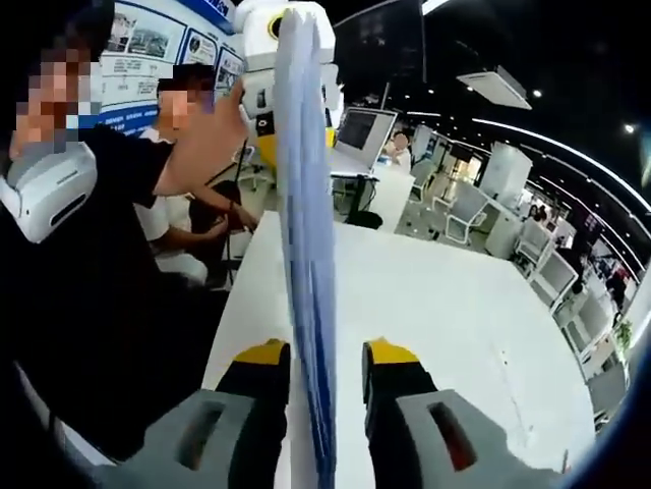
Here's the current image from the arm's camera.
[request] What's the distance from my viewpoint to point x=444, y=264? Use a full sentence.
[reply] Relative to the camera, point x=444, y=264 sits at a depth of 61.5 centimeters.
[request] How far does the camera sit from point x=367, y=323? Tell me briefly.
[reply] The distance from the camera to point x=367, y=323 is 36.6 centimeters.
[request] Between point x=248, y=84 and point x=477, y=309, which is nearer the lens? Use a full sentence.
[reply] When point x=477, y=309 and point x=248, y=84 are compared by distance to the camera, the closer is point x=248, y=84.
